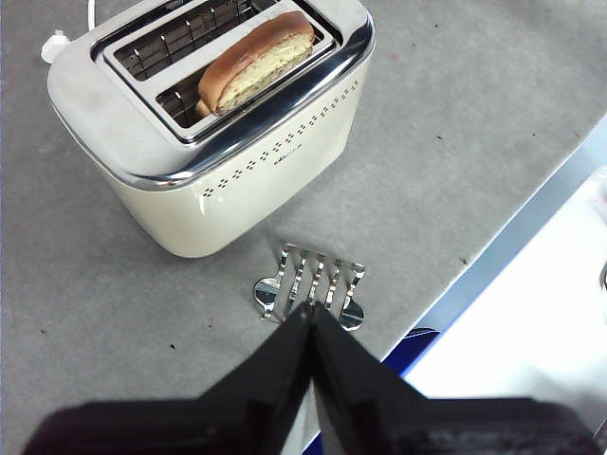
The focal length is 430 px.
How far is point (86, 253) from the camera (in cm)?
44.7
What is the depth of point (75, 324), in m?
0.420
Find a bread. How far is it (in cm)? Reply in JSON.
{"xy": [281, 42], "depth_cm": 30.5}
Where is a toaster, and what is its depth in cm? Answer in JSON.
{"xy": [196, 179], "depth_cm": 29.9}
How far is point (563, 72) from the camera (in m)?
0.601
